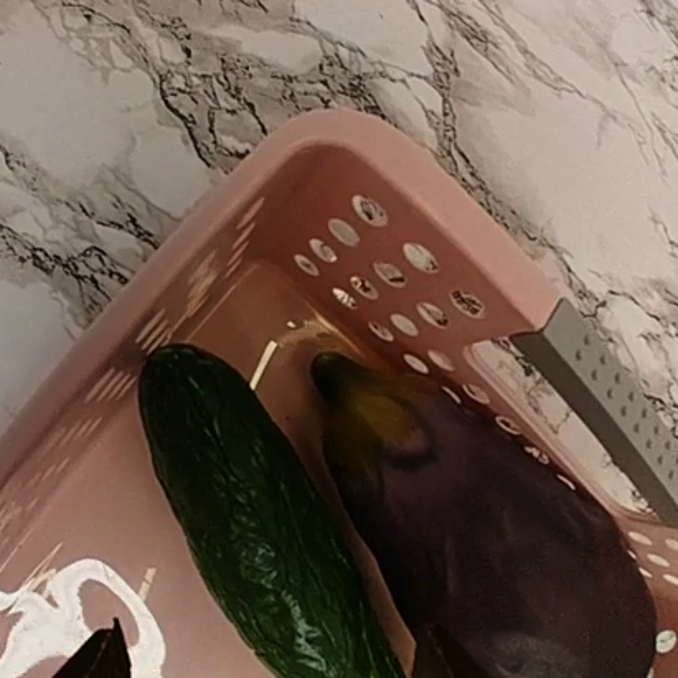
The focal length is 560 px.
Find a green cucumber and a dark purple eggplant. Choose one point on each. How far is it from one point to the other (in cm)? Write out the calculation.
Green cucumber: at (254, 538), depth: about 13.3 cm
Dark purple eggplant: at (485, 555), depth: about 12.7 cm
Offset in the image plane: about 5.8 cm
Depth offset = 13.3 - 12.7 = 0.6 cm
Total distance = sqrt(offset in the image plane^2 + depth offset^2) = sqrt(5.8^2 + 0.6^2) = 5.8 cm
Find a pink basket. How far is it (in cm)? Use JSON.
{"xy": [419, 175], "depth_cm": 9.9}
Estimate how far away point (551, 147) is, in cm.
20.1
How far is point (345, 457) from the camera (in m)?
0.149
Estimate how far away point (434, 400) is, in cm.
14.2
